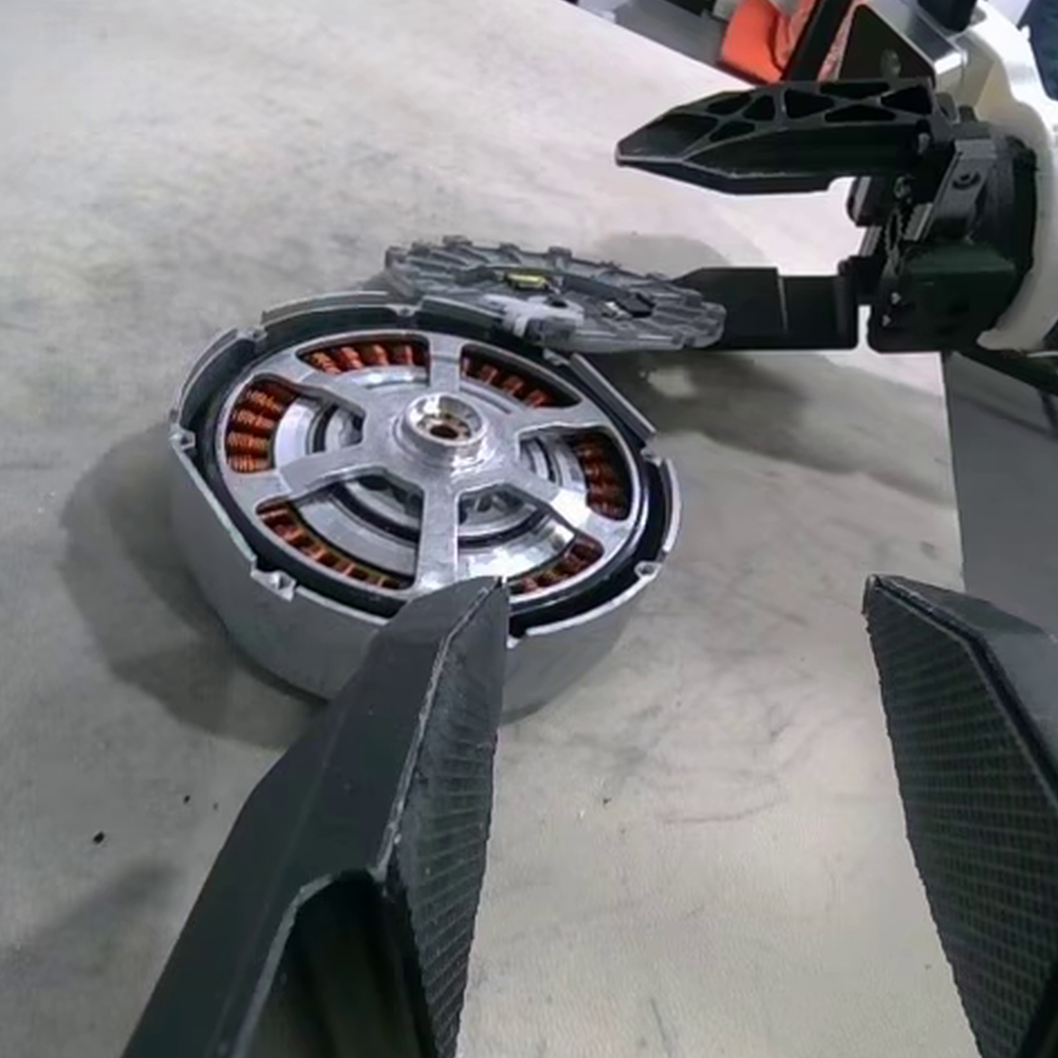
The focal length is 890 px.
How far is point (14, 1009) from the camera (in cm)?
10.2
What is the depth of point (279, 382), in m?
0.161
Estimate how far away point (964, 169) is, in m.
0.208
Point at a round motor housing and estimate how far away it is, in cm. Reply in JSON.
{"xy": [377, 449], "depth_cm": 15.2}
